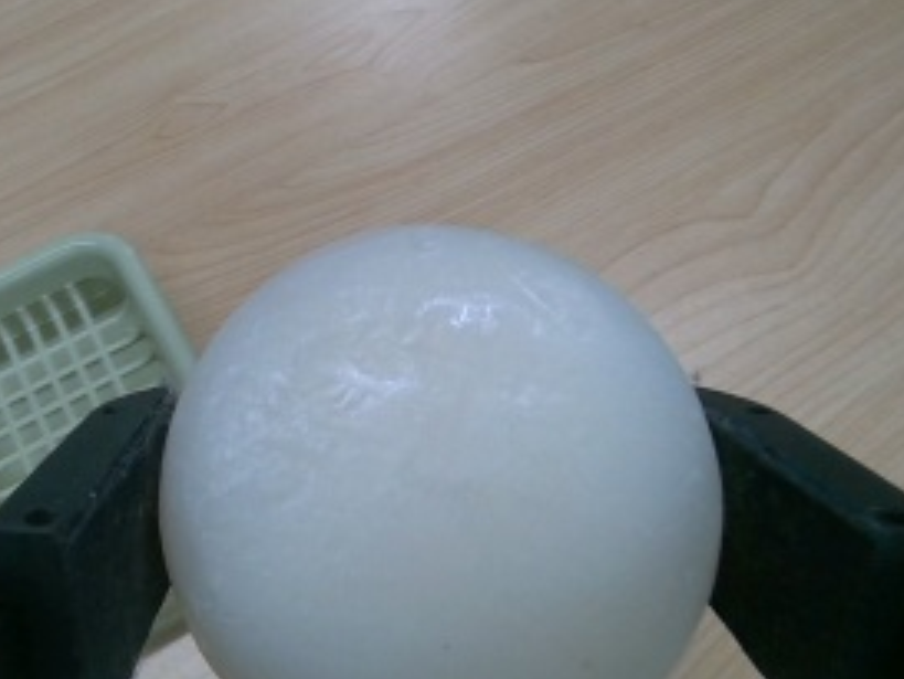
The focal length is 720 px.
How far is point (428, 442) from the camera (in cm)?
7.1
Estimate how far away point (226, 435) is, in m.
0.08
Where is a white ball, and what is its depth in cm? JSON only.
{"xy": [442, 511], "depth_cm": 7.0}
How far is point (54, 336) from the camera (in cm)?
23.6
